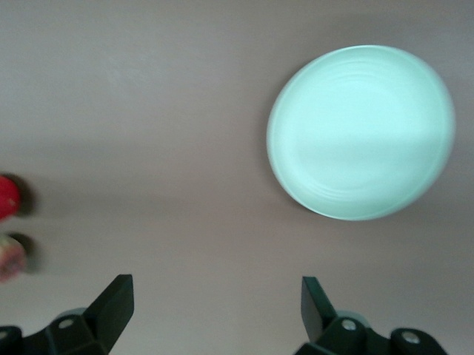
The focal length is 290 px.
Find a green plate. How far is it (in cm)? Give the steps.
Location: (361, 132)
Edge pixels: (361, 46), (361, 219)
Size in the image = 219 − 46 = 173 px
Actual size ≈ 22.7 cm
Distance from the camera = focal length × actual size ÷ size in the image = 290 × 22.7 ÷ 173 = 38.1 cm
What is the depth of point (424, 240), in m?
0.417
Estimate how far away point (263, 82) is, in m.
0.388
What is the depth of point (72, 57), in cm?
40.8
